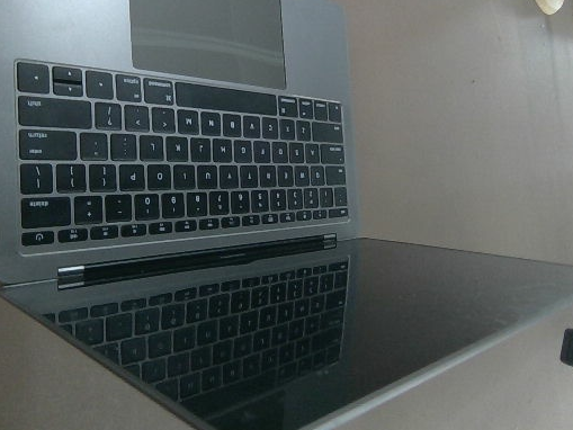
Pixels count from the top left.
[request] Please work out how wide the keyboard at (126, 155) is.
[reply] 10.3 cm
